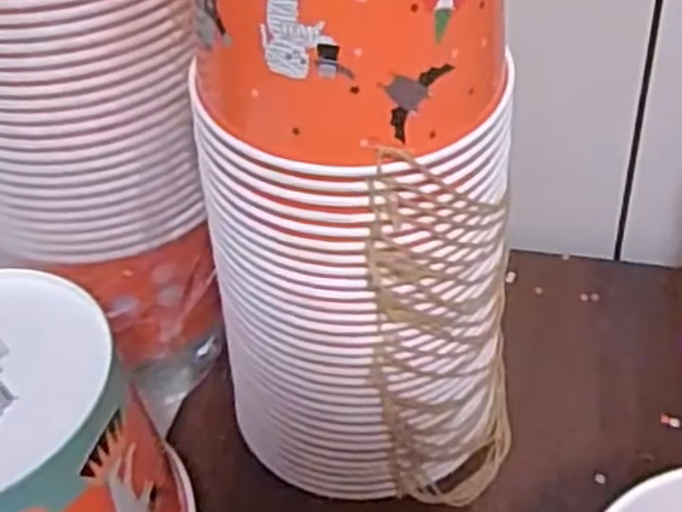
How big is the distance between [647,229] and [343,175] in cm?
36.5

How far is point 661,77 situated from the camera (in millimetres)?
589

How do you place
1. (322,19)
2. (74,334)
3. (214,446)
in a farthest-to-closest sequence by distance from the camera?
(214,446) > (74,334) > (322,19)

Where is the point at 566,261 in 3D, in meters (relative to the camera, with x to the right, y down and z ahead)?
(0.172, 0.001, 0.686)

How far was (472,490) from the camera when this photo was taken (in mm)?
548

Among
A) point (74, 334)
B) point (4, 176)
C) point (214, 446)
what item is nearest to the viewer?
point (74, 334)

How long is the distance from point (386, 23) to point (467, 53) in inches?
1.86

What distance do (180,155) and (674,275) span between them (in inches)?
15.19

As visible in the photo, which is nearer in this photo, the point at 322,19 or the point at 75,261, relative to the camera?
the point at 322,19

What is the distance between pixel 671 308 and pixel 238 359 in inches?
12.42

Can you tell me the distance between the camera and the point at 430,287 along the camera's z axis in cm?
44.1

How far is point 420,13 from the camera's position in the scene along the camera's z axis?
346 mm

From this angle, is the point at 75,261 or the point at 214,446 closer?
the point at 75,261

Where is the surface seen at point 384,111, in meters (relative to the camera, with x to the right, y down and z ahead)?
(0.018, -0.062, 0.367)

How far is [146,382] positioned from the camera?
57.3 cm

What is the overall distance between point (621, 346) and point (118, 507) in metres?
0.367

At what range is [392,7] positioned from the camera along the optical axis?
1.118ft

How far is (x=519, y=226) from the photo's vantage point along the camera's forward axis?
2.283 feet

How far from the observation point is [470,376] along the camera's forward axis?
51.3 cm

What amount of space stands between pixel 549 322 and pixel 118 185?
1.052 feet

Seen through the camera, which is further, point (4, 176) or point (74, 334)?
point (4, 176)

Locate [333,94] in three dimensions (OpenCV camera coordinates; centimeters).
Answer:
(-0.3, -6.8, 36.2)

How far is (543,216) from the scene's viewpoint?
0.688m
